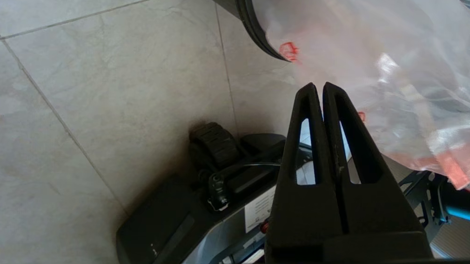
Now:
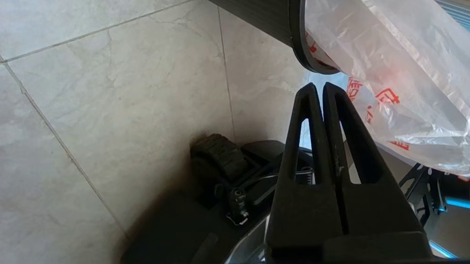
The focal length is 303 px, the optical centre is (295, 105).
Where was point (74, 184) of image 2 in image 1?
[72, 157]
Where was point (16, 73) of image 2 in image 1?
[13, 50]
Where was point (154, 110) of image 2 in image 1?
[150, 94]
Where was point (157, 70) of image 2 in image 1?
[151, 55]
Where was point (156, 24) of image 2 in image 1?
[148, 11]
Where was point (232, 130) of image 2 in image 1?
[234, 121]
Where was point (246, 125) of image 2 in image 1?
[249, 117]
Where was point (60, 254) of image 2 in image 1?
[61, 220]
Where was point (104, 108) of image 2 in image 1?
[99, 88]
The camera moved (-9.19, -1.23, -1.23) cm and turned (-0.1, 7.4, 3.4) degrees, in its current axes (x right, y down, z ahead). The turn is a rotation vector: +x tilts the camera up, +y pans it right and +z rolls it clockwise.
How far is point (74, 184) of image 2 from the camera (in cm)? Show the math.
Match in image 1: (72, 157)
Lens distortion: small
Without the rotation = (72, 157) rotated by (0.1, -7.4, -3.4) degrees = (9, 178)
Shift in x = 9 − 74 = -65 px
Pixels from centre = 9 − 295 = -286 px
Depth = (focal length × move right − pixels from centre × move ahead) / shift = (303 × (-9.19) − (-286) × (-1.23)) / (-65) = (-2784.57 − 351.78) / (-65) = -3136.35 / (-65) = 48.3 cm
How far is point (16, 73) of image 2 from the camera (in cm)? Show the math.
Match in image 1: (13, 50)
Lens distortion: small
Without the rotation = (13, 50) rotated by (0.1, -7.4, -3.4) degrees = (-74, 62)
Shift in x = -74 − 16 = -90 px
Pixels from centre = -74 − 295 = -369 px
Depth = (focal length × move right − pixels from centre × move ahead) / shift = (303 × (-9.19) − (-369) × (-1.23)) / (-90) = (-2784.57 − 453.87) / (-90) = -3238.44 / (-90) = 36.0 cm
